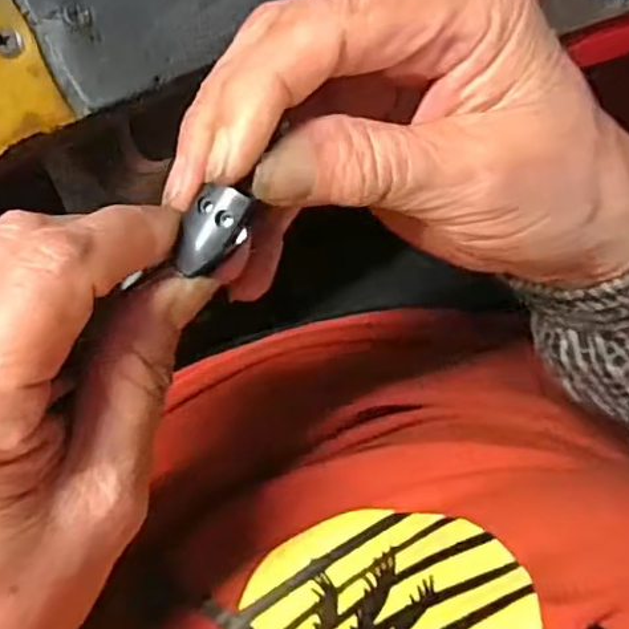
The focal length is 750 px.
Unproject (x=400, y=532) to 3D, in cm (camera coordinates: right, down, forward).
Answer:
(2.0, 5.8, 22.4)

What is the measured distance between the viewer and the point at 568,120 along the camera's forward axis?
0.184 m

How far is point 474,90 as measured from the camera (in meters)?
0.179

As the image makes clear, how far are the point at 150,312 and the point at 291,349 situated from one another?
168mm

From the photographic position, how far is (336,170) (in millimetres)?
172

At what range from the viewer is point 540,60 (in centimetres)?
18.0

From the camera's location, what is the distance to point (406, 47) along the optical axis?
16.7 centimetres

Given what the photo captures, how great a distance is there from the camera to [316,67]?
0.159 metres

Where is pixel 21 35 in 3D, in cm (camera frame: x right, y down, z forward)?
(-8.1, -7.7, 18.6)

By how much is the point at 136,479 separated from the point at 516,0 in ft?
0.447

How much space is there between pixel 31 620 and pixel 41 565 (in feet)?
0.040

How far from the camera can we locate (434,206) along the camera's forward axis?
0.594 feet

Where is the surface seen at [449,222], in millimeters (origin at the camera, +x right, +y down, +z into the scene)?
(30, -23, 186)

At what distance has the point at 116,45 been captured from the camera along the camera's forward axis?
18.9 cm

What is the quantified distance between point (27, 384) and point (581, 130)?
13.7 cm

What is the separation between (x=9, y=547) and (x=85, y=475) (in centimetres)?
2.1

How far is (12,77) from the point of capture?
0.615 ft
